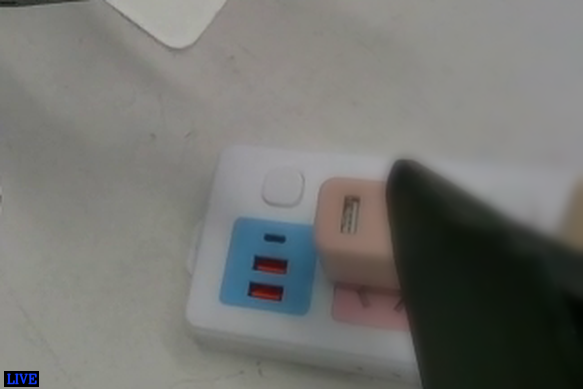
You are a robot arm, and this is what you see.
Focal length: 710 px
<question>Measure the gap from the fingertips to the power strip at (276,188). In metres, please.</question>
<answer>0.131 m.</answer>
